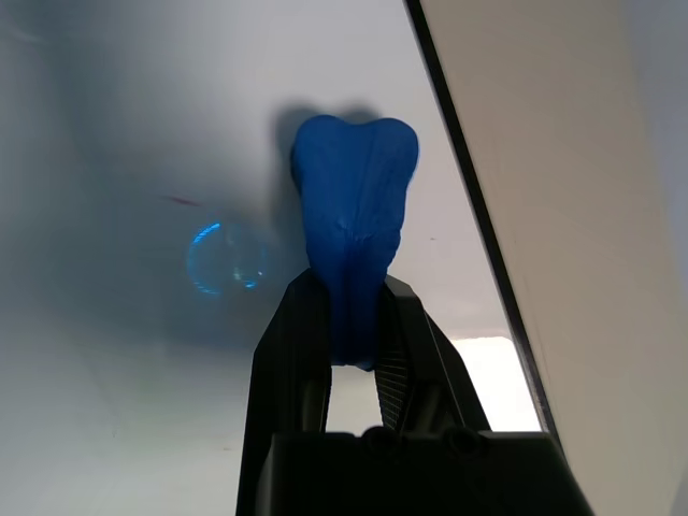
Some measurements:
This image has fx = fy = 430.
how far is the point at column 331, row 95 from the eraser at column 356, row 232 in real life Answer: 6.1 cm
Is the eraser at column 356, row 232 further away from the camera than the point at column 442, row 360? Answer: yes
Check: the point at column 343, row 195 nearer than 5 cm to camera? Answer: no
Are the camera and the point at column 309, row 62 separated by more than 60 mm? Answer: yes
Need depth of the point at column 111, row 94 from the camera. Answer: 13.8 cm
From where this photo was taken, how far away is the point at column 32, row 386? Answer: 14.9 cm
